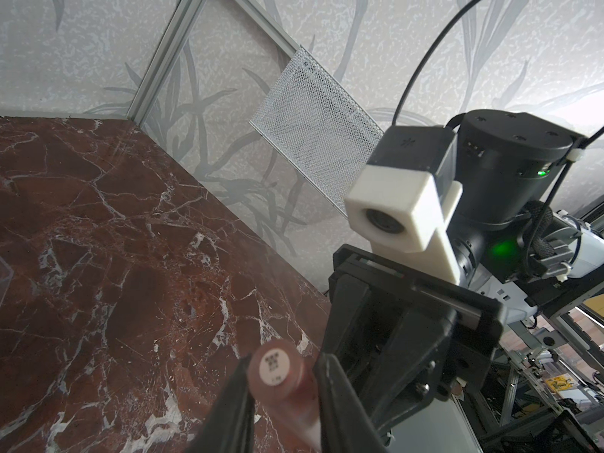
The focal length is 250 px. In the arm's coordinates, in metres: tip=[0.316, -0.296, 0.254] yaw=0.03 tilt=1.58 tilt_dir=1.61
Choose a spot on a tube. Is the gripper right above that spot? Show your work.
Tube: at (275, 362)
Spot straight below the gripper: below the image
Gap right in the image ≈ -0.012 m
Gap up in the image ≈ -0.010 m (measured in the arm's xy plane; from this camera angle, the point appears above the landing spot)
Image right, in the arm's axes = (cos(yaw), sin(yaw)) = (cos(0.03), sin(0.03)) = (1.000, 0.030)
Image up, in the arm's axes = (-sin(yaw), cos(yaw)) = (-0.030, 1.000)
Move = gap right × image right + gap up × image up = -0.012 × (1.000, 0.030) + (-0.010) × (-0.030, 1.000) = (-0.012, -0.010) m
Target = tip + move = (0.316, -0.296) + (-0.012, -0.010) = (0.304, -0.306) m
Length of the move = √((-0.012)² + (-0.010)²) = 0.016 m
Lined up (within 0.02 m)? 0.016 < 0.02, so yes
